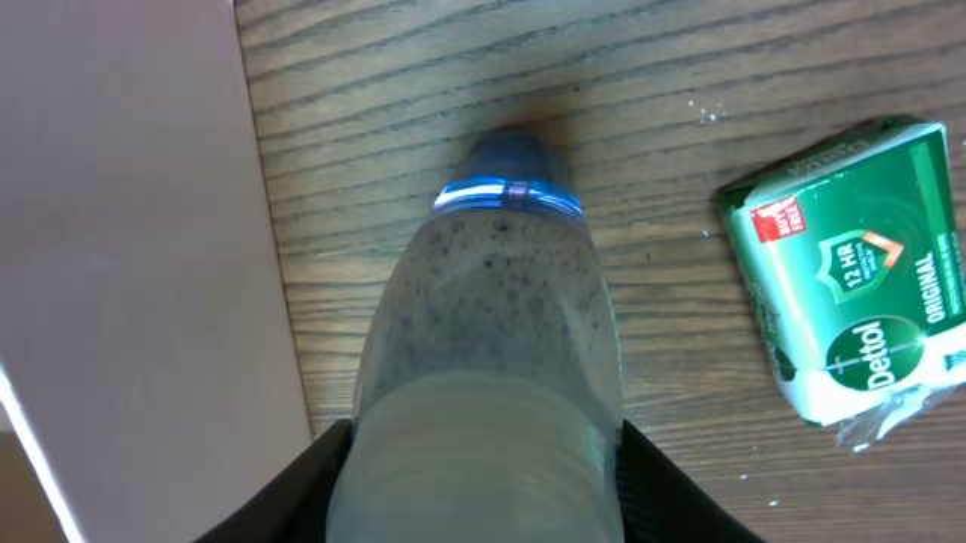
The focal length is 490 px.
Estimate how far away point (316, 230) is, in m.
0.18
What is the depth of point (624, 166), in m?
0.17
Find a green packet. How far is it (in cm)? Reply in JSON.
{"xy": [839, 219], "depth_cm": 14.0}
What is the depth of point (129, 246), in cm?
11.2
